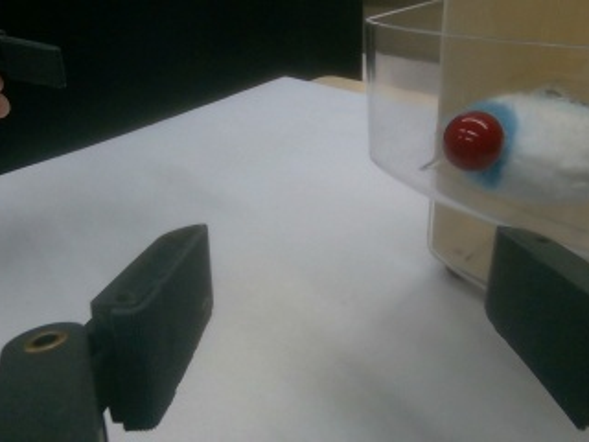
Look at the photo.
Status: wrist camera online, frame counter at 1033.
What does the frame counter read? The frame counter reads 1033.
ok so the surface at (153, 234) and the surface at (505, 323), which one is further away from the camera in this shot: the surface at (153, 234)
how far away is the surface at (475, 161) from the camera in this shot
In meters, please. ~0.110 m
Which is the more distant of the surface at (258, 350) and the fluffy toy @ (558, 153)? the surface at (258, 350)
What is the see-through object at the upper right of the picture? A clear plastic container
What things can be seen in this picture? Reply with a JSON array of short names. ["gripper fingers", "white table surface", "clear plastic container", "fluffy white and blue item with a red ball", "beige panel"]
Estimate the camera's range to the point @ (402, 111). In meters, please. ~0.145 m
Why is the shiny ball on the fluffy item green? The shiny ball isn't green; it is red.
